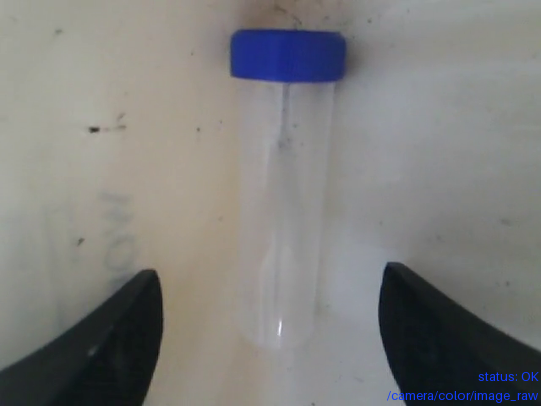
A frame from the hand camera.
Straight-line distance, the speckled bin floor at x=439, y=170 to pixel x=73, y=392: 9.8cm.
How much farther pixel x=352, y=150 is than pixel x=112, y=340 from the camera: 4.5cm.
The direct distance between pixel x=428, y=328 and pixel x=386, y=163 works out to 4.9cm.
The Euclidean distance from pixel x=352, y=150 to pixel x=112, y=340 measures 8.1cm.
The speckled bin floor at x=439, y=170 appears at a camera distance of 11.4cm.
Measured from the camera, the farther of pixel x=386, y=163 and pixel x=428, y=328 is pixel x=386, y=163.
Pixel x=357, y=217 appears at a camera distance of 12.9cm.
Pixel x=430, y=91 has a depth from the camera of 11.1cm.
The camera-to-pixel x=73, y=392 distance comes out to 6.4cm.
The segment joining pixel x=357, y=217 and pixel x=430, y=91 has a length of 4.2cm.
